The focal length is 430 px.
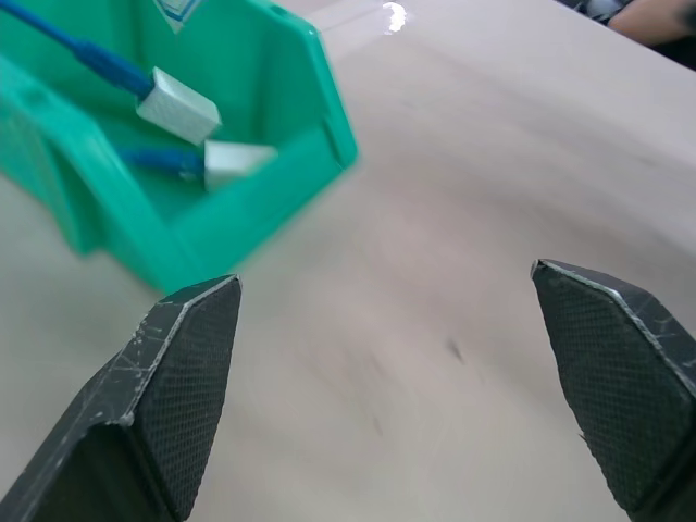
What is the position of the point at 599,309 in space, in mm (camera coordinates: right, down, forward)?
(44, 8, 74)

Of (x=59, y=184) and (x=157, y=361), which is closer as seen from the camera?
(x=157, y=361)

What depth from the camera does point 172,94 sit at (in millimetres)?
196

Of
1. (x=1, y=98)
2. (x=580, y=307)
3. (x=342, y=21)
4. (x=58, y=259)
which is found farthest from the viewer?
(x=342, y=21)

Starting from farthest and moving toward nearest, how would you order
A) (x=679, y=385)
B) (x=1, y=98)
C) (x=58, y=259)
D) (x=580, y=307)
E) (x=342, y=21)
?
1. (x=342, y=21)
2. (x=58, y=259)
3. (x=1, y=98)
4. (x=580, y=307)
5. (x=679, y=385)

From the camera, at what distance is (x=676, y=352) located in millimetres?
62

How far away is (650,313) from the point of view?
6.8 centimetres

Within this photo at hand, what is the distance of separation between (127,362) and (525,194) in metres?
0.253

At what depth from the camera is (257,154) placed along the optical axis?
0.207 meters

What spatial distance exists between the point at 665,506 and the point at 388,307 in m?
0.131

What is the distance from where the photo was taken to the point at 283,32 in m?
0.187

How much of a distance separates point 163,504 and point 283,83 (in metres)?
0.183

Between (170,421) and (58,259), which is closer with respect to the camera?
(170,421)

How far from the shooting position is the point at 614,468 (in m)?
0.072

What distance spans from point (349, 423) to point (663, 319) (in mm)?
109

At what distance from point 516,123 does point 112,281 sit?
28.7 cm

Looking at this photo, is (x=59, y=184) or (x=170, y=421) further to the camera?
(x=59, y=184)

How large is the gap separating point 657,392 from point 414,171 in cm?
20.4

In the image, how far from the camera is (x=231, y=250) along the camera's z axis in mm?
166

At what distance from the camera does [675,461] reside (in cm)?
5.9

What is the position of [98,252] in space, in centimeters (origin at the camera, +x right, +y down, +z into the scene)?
(-9.9, -0.4, 16.8)

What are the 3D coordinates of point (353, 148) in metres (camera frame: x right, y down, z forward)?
(0.003, -0.057, 0.212)

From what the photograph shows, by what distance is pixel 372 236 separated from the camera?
0.698ft
